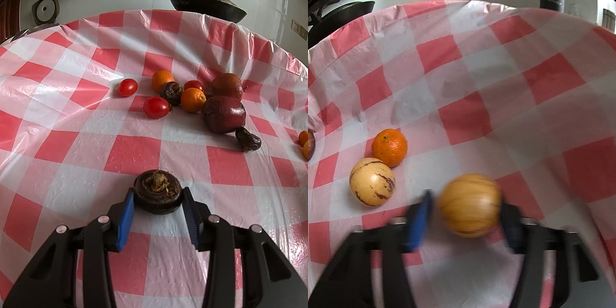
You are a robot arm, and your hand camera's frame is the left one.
Distance between the red-and-white checked plastic cloth near (65, 132) and the point at (116, 277) please 0.191 metres
Distance between the point at (259, 71) and the point at (59, 187) please 0.412 metres
Distance between the point at (221, 199) and the point at (129, 272) please 0.109 metres
